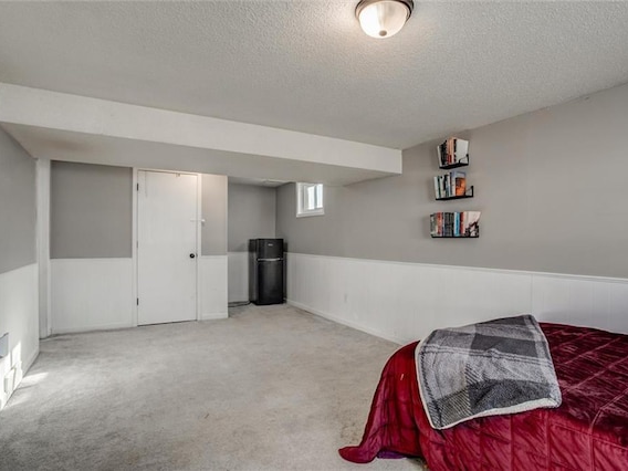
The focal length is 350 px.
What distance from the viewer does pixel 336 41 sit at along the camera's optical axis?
1.86 m

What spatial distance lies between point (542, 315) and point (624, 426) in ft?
5.74

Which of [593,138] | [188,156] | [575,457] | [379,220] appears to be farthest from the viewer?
[379,220]

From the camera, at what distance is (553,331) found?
228cm

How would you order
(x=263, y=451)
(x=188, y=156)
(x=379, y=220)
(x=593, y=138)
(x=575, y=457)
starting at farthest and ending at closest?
(x=379, y=220), (x=188, y=156), (x=593, y=138), (x=263, y=451), (x=575, y=457)

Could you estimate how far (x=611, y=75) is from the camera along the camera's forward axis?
7.35 feet

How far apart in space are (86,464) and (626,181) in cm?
365

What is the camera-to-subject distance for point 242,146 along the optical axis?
10.2 ft

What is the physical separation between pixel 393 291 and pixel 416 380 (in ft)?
7.88

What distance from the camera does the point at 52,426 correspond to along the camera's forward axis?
219 centimetres

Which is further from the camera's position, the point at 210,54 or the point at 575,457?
the point at 210,54

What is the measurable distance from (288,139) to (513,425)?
2747 millimetres

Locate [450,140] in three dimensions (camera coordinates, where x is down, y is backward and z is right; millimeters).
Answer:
(-890, -3291, 1285)

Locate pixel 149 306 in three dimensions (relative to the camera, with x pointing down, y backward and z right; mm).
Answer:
(981, -4813, -2259)

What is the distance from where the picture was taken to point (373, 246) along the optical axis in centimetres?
449

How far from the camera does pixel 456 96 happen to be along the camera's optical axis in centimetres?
258

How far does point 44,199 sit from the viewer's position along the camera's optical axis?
4133 millimetres

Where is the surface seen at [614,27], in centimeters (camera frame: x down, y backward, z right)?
(-103, -173, 148)

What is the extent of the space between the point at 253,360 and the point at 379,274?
1.85 meters

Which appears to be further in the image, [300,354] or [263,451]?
[300,354]

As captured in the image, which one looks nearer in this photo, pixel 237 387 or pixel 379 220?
pixel 237 387

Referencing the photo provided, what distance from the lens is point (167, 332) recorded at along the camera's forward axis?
175 inches

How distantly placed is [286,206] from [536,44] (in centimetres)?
499
